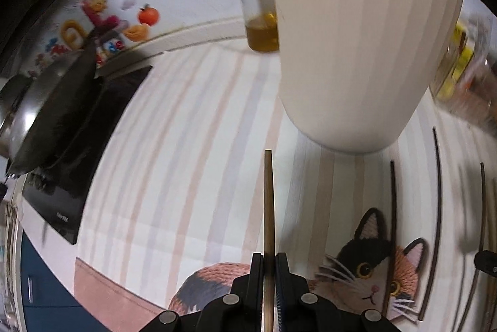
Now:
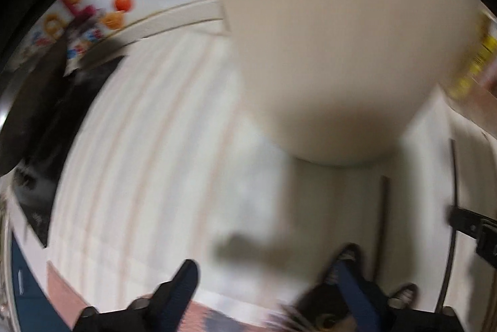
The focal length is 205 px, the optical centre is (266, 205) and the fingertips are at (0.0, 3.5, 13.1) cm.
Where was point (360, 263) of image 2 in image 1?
[381, 223]
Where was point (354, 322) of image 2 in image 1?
[385, 267]
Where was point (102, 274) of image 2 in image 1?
[151, 259]
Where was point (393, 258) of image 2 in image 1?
[404, 220]
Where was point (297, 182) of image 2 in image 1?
[330, 165]
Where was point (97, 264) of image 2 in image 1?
[145, 250]
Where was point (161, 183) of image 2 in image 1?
[215, 172]
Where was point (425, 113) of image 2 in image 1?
[417, 111]
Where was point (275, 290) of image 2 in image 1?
[321, 246]
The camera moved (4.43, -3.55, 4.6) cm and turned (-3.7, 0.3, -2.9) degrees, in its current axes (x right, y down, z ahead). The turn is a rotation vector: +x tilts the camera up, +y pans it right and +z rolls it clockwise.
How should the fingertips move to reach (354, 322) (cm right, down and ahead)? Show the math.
Same point in image 1: (385, 267)
Lens distortion: too large to triangulate
Estimated depth ≈ 13.8 cm
Right of the camera ≈ 7.3 cm
Down from the camera ≈ 9.7 cm
From the fingertips = (right, down, depth) - fingertips = (7.3, 9.7, 13.8) - (0.0, 3.5, 13.1) = (7.3, 6.2, 0.7) cm
Between the fingers? no
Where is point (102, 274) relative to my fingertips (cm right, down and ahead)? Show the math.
Same point in image 1: (151, 259)
Lens distortion: too large to triangulate
Estimated depth ≈ 16.2 cm
Right of the camera ≈ -18.0 cm
Down from the camera ≈ 7.6 cm
From the fingertips = (right, down, depth) - fingertips = (-18.0, 7.6, 16.2) - (0.0, 3.5, 13.1) = (-18.0, 4.1, 3.1) cm
Between the fingers? no
